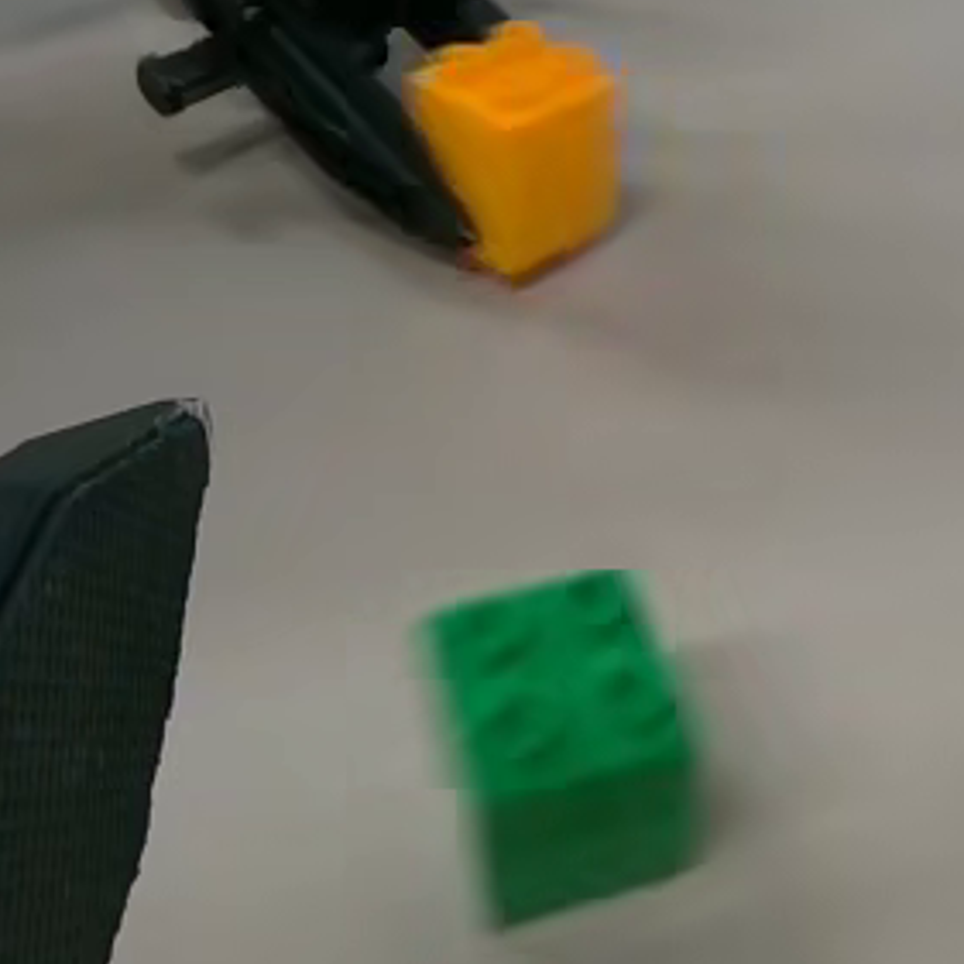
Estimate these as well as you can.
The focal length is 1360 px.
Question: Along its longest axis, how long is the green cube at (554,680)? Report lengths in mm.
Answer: Approximately 43 millimetres.

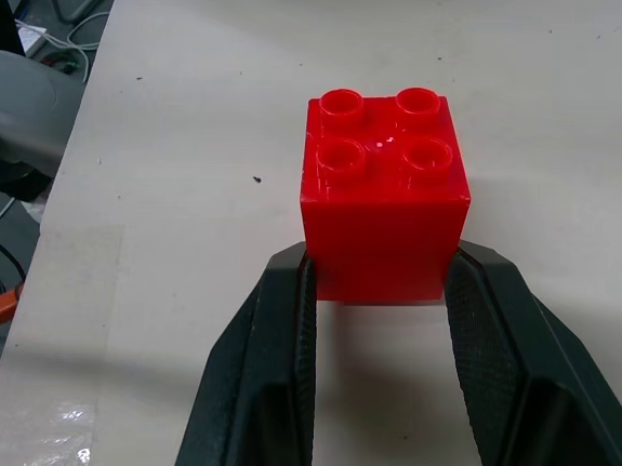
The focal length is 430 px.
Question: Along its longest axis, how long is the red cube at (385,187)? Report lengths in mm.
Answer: Approximately 45 millimetres.

